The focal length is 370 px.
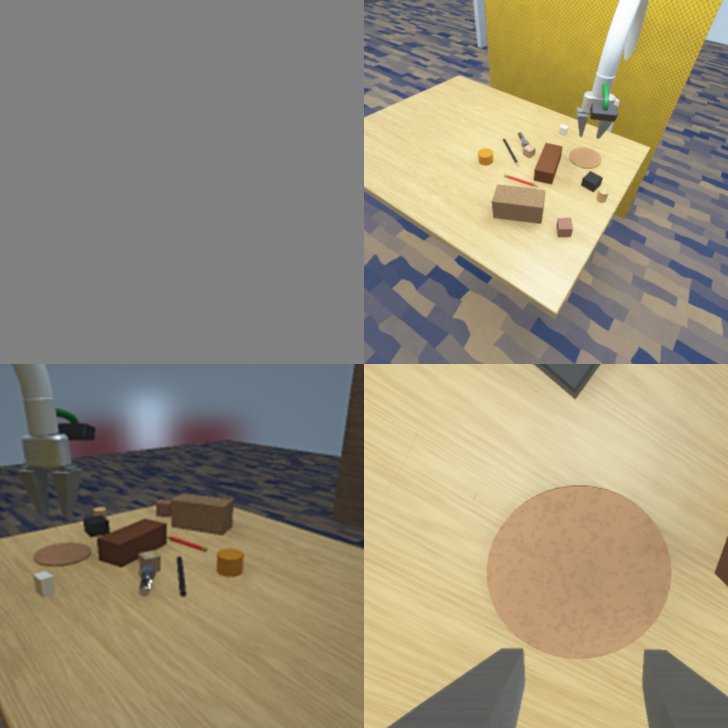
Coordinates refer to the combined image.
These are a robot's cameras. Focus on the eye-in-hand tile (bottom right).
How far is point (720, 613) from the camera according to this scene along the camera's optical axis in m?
0.205

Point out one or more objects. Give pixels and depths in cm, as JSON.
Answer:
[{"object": "coaster", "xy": [578, 572], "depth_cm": 20.1}]

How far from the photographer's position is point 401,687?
236 mm

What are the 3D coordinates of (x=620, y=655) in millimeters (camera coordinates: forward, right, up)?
(218, 45, -66)

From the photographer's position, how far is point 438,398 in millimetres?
187

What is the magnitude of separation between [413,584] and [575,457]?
113 mm

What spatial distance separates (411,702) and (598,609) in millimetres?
131

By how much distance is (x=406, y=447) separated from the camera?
19.5 centimetres

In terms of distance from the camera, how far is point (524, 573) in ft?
0.669

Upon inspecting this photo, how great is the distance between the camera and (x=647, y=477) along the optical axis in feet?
0.617

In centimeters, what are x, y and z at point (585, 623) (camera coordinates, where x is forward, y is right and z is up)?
(20.9, 2.3, -4.4)

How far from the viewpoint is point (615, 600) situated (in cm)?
20.4

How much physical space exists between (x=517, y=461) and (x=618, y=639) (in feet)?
0.371

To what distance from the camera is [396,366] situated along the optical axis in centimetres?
18.5
